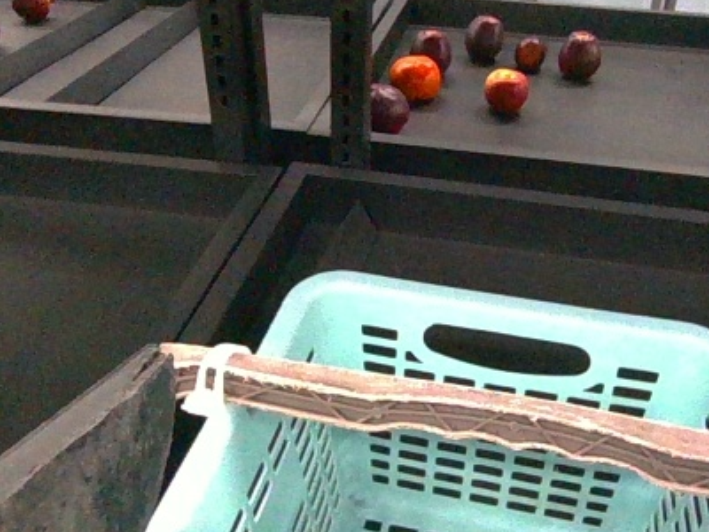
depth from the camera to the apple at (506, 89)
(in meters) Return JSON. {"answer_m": 1.168}
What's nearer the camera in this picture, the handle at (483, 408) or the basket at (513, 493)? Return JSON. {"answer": "handle"}
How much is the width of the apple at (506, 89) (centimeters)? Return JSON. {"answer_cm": 7.3}
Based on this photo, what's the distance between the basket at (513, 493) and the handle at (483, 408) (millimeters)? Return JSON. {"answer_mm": 322}
